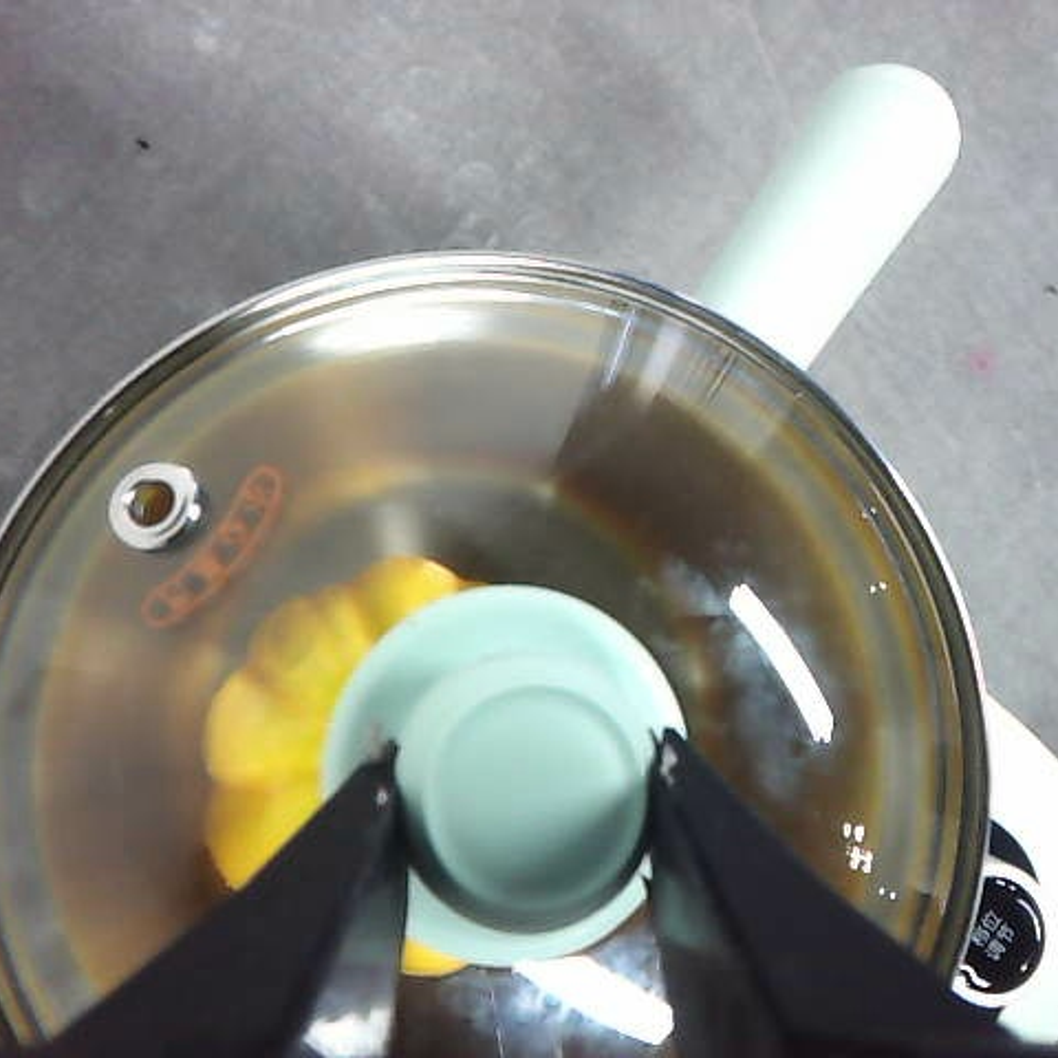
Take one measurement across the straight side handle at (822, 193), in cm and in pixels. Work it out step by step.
True span ≈ 2.9 cm
Edges: (778, 164), (898, 243)
Span in the image = √((898 − 778)² + (243 − 164)²) = 144 px
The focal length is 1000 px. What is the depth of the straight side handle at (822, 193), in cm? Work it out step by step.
Distance from the camera = focal length × true span / span in the image = 1000 × 2.9 / 144 = 20.1 cm
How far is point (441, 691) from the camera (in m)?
0.112
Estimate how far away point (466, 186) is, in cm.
31.5
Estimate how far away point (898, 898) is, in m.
0.158
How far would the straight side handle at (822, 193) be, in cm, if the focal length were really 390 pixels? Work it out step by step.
Distance from the camera = focal length × true span / span in the image = 390 × 2.9 / 144 = 7.9 cm
